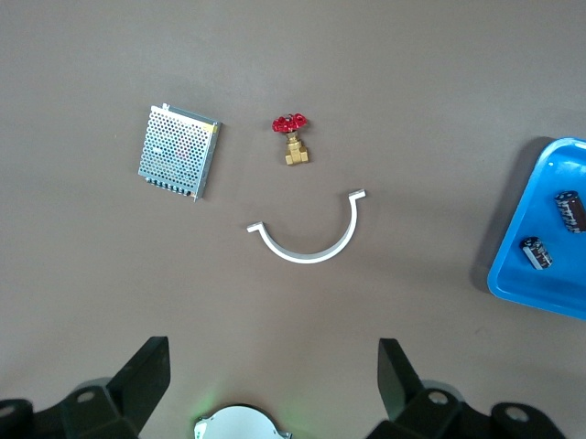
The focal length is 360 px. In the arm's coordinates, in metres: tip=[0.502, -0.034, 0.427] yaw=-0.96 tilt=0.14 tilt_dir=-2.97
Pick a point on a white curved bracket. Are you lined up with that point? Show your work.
White curved bracket: pixel (299, 258)
Spot straight below the gripper: (305, 204)
Offset right in the image: about -0.011 m
Offset up in the image: about -0.089 m
Image right, in the arm's axes = (cos(yaw), sin(yaw)) = (cos(-0.96), sin(-0.96)) = (0.574, -0.819)
Image up, in the arm's axes = (-sin(yaw), cos(yaw)) = (0.819, 0.574)
Move = offset right * image right + offset up * image up = -0.011 * (0.574, -0.819) + (-0.089) * (0.819, 0.574) = (-0.079, -0.042) m
Goal = tip + move = (0.502, -0.034) + (-0.079, -0.042) = (0.423, -0.076) m
Length of the move = sqrt((-0.079)^2 + (-0.042)^2) = 0.089 m
Lined up (within 0.02 m)? 0.089 >= 0.02, so no
